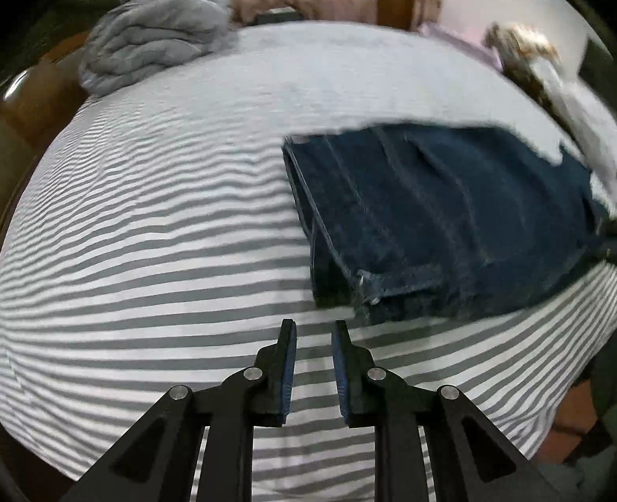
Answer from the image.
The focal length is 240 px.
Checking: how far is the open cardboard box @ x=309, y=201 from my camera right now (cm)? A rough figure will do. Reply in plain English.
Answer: This image doesn't seem to have an open cardboard box in it.
From the camera's point of view, is the grey-and-white striped bed @ x=151, y=253 more than 8.4 cm away? (Y/N)
Answer: Y
How far off is the spot at pixel x=113, y=158 from whoever took this picture (cm)? A rough figure will do. Reply in plain English.
Answer: Relative to the camera, the spot at pixel x=113, y=158 sits at a depth of 27 cm.
